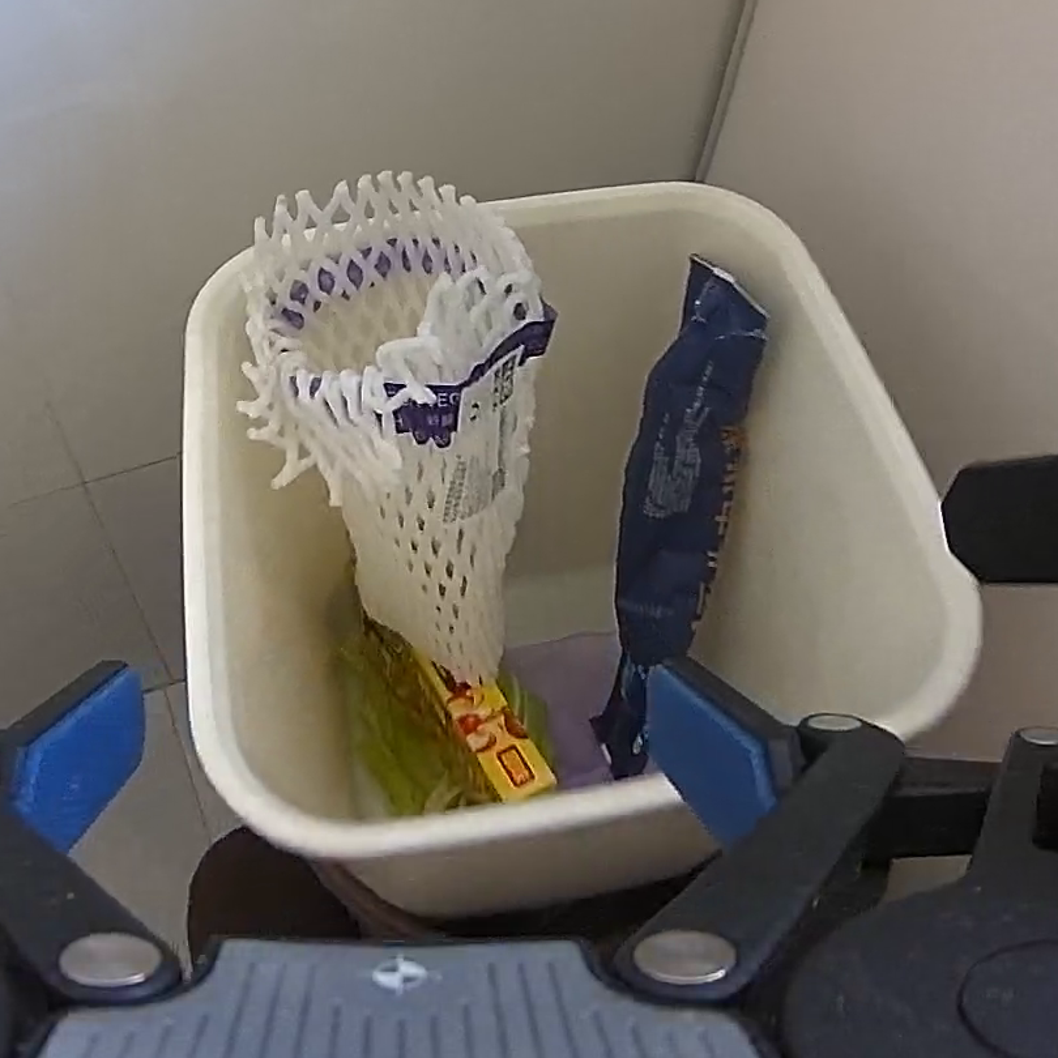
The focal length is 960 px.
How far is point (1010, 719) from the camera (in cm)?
29.1
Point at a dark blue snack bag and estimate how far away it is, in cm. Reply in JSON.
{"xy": [675, 483], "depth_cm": 32.7}
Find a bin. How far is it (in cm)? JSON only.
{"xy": [843, 601], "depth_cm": 26.6}
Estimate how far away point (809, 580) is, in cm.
29.0
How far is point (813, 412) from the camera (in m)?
0.28
